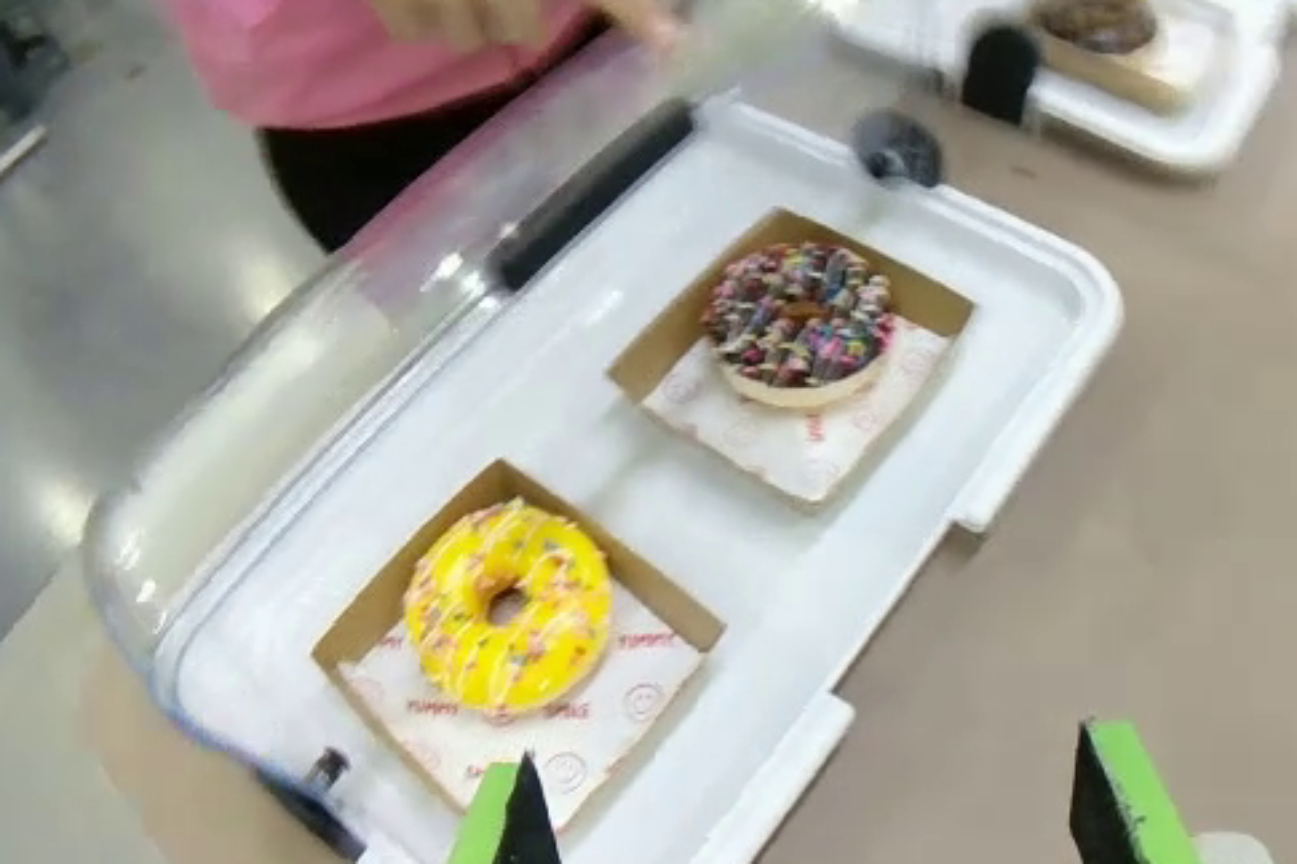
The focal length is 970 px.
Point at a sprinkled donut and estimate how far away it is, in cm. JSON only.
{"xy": [798, 325], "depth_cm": 46.6}
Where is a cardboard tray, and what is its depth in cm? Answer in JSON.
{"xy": [923, 298], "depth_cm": 49.4}
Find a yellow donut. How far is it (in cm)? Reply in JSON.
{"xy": [506, 667], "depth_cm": 39.0}
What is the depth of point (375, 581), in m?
0.415
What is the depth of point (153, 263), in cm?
185.9
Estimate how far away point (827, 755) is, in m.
0.399
